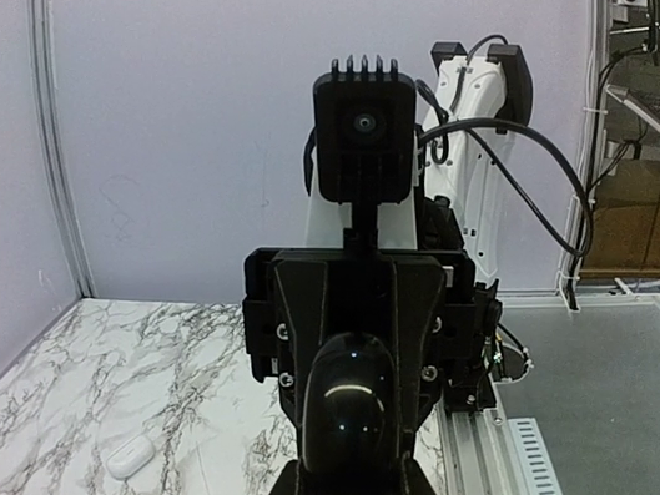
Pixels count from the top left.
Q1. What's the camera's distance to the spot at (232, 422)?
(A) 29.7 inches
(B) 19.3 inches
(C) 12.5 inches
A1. B

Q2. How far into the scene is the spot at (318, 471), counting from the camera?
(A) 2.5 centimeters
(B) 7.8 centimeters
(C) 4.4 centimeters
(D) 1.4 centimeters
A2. B

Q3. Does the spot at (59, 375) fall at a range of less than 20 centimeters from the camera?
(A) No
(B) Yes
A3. A

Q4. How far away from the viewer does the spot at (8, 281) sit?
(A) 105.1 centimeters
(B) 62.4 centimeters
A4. B

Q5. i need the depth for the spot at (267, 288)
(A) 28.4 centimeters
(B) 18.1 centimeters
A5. B

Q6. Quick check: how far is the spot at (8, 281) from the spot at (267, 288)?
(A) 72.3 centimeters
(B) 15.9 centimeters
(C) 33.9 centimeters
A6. A

